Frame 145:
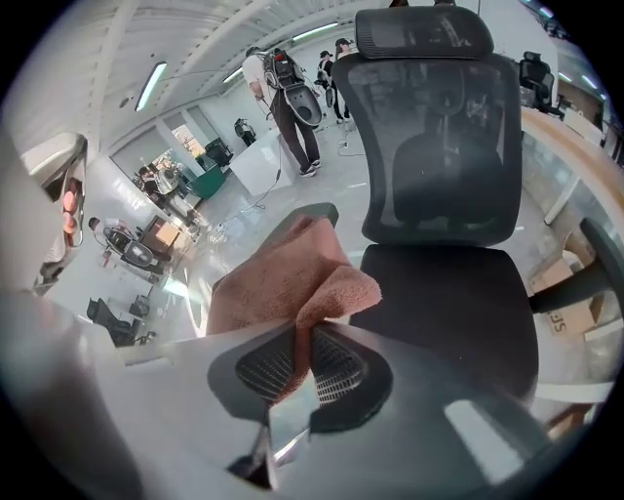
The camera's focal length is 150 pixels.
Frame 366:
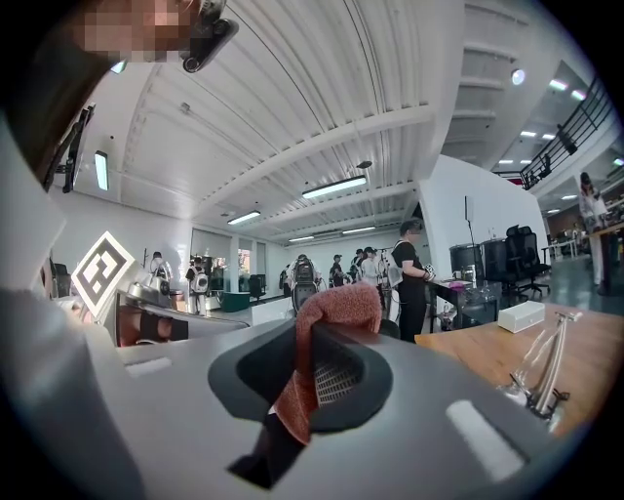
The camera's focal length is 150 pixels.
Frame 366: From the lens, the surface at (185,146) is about 5.1 feet away.
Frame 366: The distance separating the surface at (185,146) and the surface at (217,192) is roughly 4.4 feet.
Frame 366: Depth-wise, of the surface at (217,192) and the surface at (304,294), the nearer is the surface at (304,294).
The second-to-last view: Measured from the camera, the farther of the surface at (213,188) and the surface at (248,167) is the surface at (213,188).
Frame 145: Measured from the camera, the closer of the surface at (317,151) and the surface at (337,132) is the surface at (317,151).
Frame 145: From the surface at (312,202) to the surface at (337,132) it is 7.4 feet.
